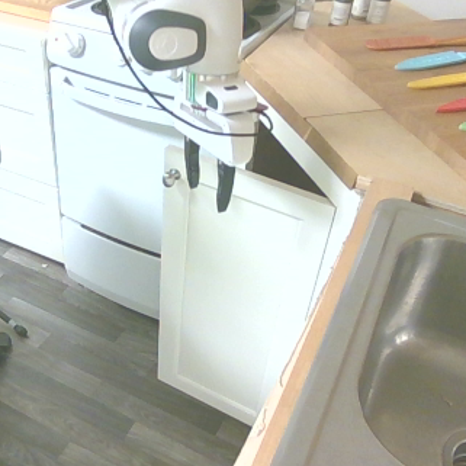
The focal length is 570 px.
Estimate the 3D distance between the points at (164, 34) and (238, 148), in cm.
19.5
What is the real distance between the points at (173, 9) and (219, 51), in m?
0.092
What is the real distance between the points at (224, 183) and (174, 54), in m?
0.225
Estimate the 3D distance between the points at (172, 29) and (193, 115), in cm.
18.1
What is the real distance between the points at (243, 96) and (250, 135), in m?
0.058
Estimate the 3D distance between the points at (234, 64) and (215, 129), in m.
0.101
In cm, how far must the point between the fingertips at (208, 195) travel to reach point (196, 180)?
4.1
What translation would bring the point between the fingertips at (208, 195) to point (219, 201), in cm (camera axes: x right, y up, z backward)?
1.6, -1.1, 4.8
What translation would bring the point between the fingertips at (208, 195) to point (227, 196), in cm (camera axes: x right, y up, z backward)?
2.8, -0.4, 4.6
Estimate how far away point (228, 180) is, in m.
0.916
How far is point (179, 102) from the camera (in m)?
0.965
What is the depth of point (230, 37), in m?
0.822
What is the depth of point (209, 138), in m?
0.899
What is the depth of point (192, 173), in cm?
99.7
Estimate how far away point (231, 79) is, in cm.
85.3
